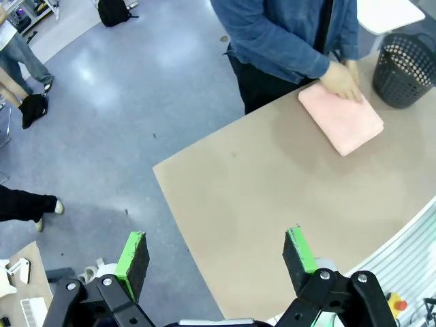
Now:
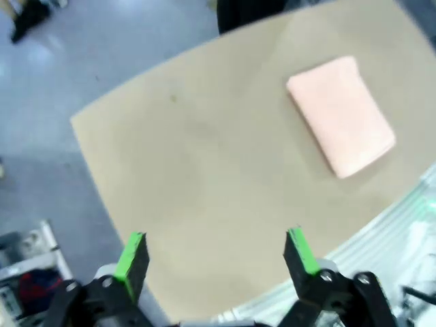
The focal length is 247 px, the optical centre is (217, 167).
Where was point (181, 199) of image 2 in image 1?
[241, 228]
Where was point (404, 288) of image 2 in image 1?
[426, 300]
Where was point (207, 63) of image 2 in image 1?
[256, 127]
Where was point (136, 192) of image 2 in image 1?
[206, 223]
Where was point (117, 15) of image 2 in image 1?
[167, 79]
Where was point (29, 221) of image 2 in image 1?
[84, 259]
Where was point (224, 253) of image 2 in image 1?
[273, 267]
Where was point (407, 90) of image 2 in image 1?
[413, 130]
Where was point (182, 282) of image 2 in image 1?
[240, 291]
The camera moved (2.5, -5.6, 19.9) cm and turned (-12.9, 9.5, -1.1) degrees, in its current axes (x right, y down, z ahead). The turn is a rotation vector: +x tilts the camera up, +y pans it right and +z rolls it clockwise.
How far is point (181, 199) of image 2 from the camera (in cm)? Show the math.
Match in image 1: (241, 228)
Lens distortion: small
Without the rotation = (241, 228) rotated by (12.9, -9.5, 1.1) degrees = (199, 171)
Parallax in y = 171 - 199 = -28 px
Pixels from centre = 171 - 167 = 4 px
Depth = (focal length · move down - pixels from centre · move ahead) / parallax = (247 · (-5.6) - 4 · 19.9) / (-28) = (-1383.2 - 79.6) / (-28) = -1462.8 / (-28) = 52.2 cm
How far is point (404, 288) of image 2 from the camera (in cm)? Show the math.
Match in image 1: (426, 300)
Lens distortion: too large to triangulate
Depth by eye ≈ 58.3 cm
